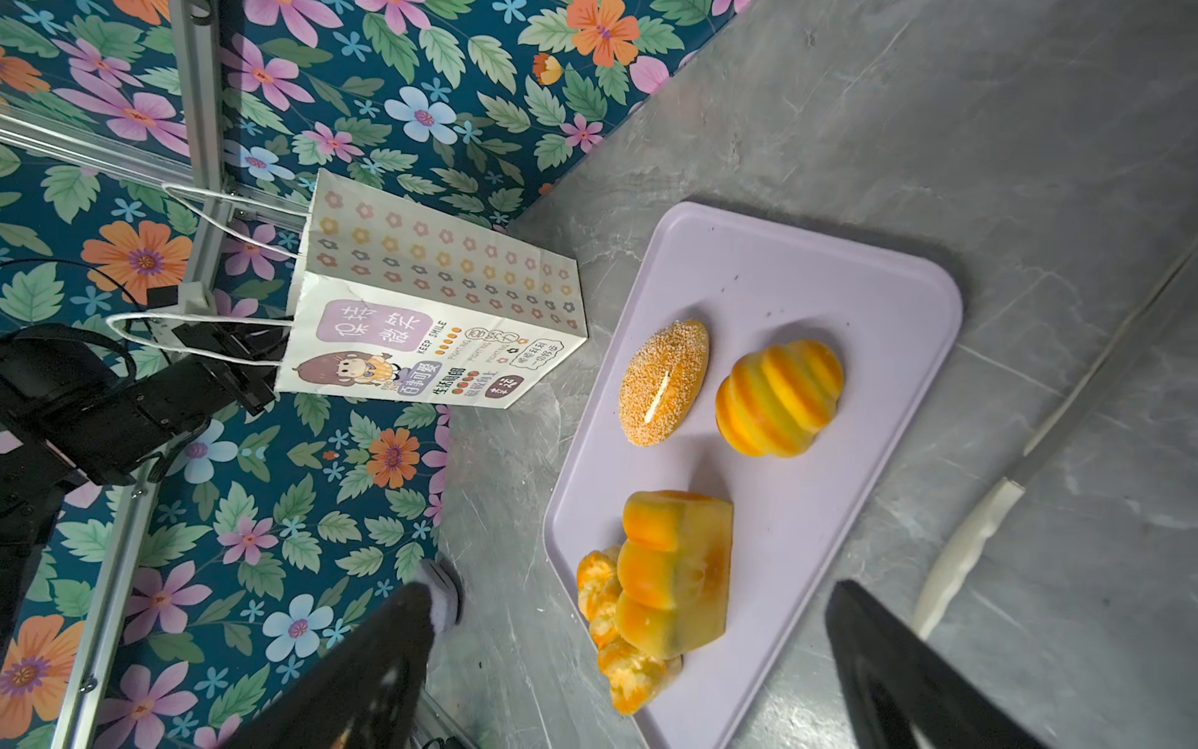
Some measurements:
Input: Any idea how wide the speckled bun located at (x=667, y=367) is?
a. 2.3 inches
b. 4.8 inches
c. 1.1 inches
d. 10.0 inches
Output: a. 2.3 inches
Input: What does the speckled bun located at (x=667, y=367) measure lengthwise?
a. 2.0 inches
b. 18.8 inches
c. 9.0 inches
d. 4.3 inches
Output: d. 4.3 inches
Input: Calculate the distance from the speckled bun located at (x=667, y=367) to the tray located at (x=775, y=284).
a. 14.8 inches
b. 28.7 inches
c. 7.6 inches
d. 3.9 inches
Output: d. 3.9 inches
